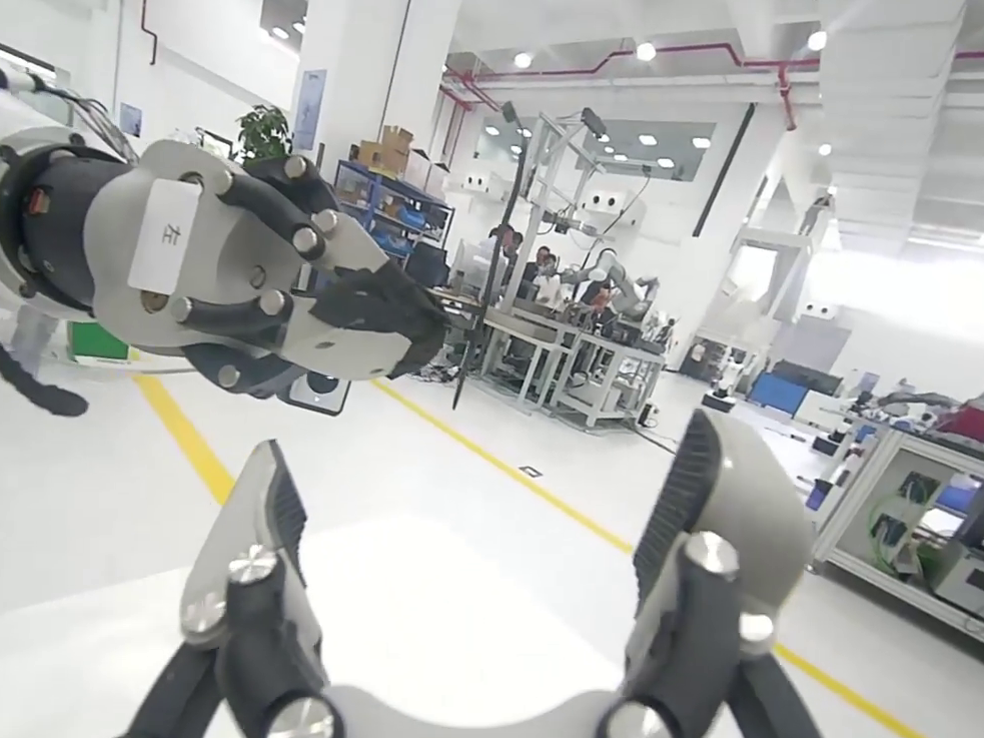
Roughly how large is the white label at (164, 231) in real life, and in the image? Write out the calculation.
Real size ~ 3.8 cm
Edges: (149, 291), (178, 182)
Size in pixels = sqrt((178 - 149)**2 + (291 - 182)**2) = 113 px
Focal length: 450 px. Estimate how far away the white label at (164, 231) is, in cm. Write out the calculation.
Distance = focal length * real size / size in pixels = 450 * 3.8 / 113 = 15.1 cm
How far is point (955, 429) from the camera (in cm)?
253.1
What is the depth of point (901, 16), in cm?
352.5
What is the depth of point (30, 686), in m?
0.280
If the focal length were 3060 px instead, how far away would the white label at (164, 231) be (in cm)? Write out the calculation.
Distance = focal length * real size / size in pixels = 3060 * 3.8 / 113 = 102.9 cm
